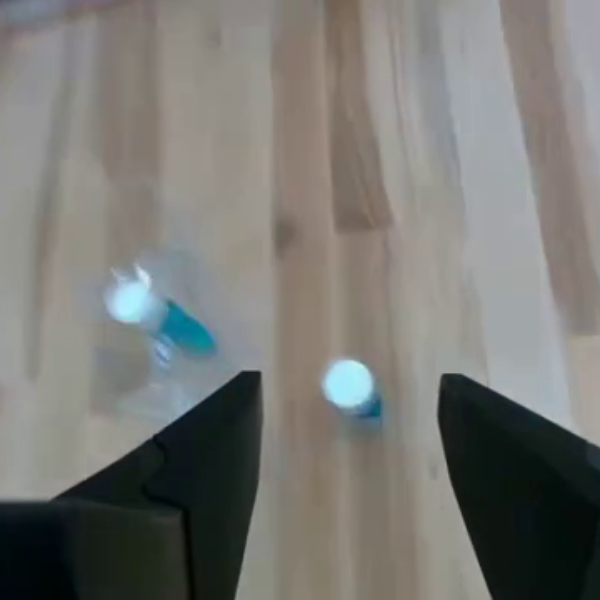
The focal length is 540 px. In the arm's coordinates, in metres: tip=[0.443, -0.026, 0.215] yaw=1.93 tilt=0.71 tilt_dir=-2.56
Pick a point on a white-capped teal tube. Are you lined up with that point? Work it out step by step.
White-capped teal tube: at (350, 385)
Where the gripper would land if lowered straight down: (388, 450)
Gap right in the picture: about -0.013 m
Gap up in the picture: about 0.023 m
Picture right, in the arm's axes = (cos(yaw), sin(yaw)) = (cos(1.93), sin(1.93)) = (-0.352, 0.936)
Picture up, in the arm's axes = (-sin(yaw), cos(yaw)) = (-0.936, -0.352)
Move = gap right * picture right + gap up * picture up = -0.013 * (-0.352, 0.936) + 0.023 * (-0.936, -0.352) = (-0.017, -0.020) m
Target = tip + move = (0.443, -0.026) + (-0.017, -0.020) = (0.426, -0.046) m
Length of the move = sqrt((-0.017)^2 + (-0.020)^2) = 0.026 m
Lined up (within 0.02 m)? 0.026 >= 0.02, so no
